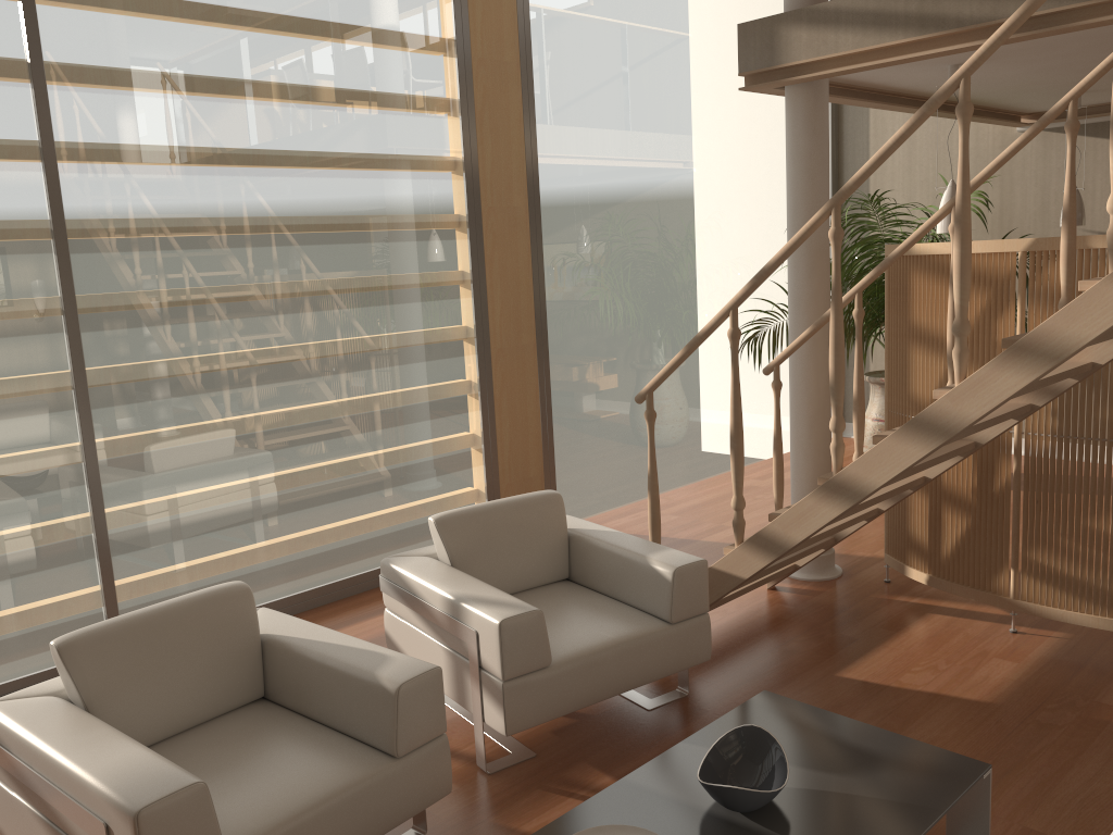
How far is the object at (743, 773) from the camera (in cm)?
242.1
